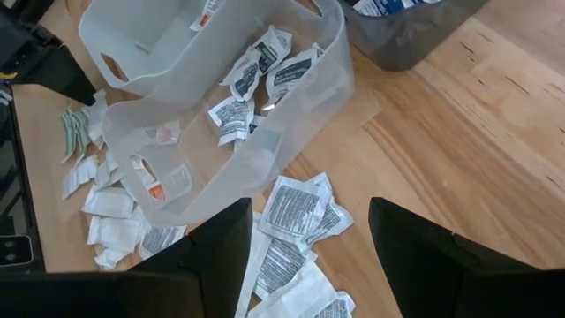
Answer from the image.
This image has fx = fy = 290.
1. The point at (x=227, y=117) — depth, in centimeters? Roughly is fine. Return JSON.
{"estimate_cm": 28}
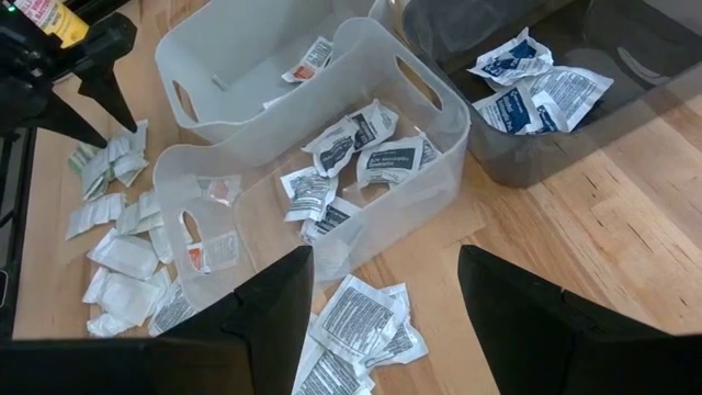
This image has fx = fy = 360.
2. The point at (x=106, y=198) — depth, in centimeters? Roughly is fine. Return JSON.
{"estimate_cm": 38}
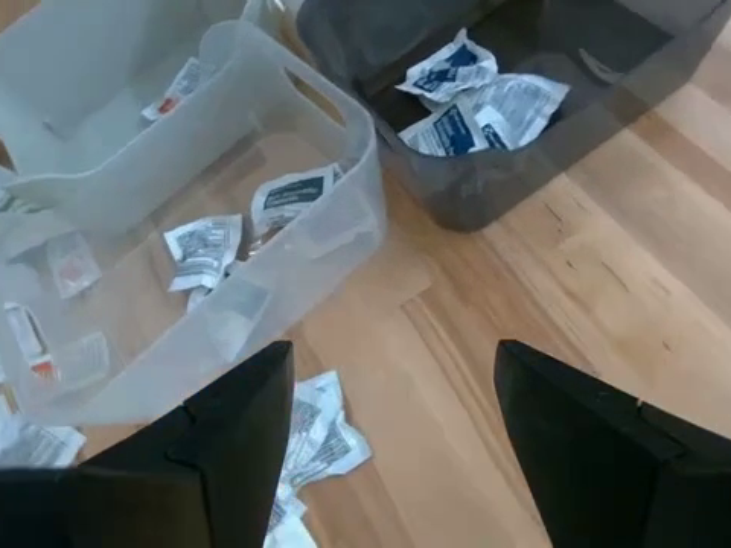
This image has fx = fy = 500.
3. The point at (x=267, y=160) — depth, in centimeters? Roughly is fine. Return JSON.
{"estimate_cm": 33}
